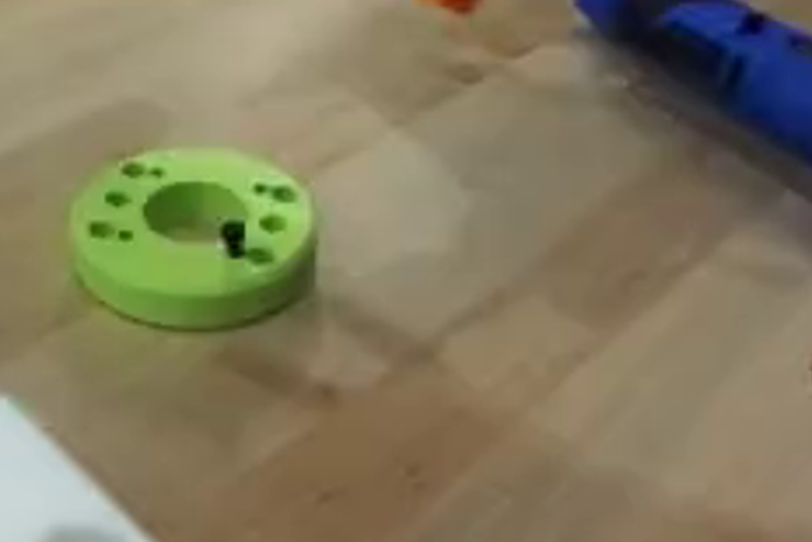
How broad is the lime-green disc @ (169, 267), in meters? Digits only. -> 0.086
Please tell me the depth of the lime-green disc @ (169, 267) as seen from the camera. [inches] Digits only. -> 17.2
